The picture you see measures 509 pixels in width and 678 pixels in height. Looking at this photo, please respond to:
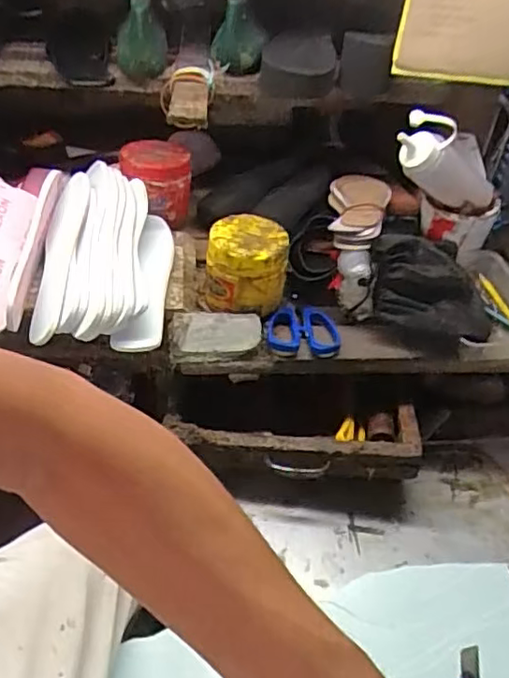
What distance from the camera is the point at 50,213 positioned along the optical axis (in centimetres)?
73.0

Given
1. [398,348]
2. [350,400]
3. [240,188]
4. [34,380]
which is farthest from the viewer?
[240,188]

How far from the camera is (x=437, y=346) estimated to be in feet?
2.316

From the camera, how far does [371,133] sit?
1185mm

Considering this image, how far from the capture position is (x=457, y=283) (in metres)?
0.739

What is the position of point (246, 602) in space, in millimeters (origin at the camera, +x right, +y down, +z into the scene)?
(-4, 127, 296)

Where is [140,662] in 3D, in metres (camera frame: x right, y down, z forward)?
(-0.115, 0.326, 0.611)

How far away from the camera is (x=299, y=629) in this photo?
0.973 ft

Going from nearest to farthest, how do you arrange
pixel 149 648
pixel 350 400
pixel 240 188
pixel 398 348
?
pixel 149 648, pixel 398 348, pixel 350 400, pixel 240 188

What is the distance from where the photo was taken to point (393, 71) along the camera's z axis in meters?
0.738

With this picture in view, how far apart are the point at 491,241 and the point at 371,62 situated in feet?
0.979

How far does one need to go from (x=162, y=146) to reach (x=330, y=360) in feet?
1.291

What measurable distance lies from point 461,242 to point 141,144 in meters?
0.456

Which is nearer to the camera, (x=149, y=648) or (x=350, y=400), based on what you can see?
(x=149, y=648)

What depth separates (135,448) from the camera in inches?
12.26

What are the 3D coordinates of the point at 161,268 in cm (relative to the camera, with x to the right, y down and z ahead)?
(-11.1, -8.4, 71.7)

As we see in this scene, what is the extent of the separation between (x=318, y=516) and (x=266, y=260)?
306 mm

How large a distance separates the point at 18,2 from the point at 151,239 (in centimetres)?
39.4

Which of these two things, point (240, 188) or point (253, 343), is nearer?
point (253, 343)

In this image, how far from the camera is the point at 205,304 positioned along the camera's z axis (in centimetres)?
74.9

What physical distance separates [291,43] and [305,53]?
23mm

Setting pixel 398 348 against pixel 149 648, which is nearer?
pixel 149 648

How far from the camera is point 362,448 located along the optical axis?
69.9cm
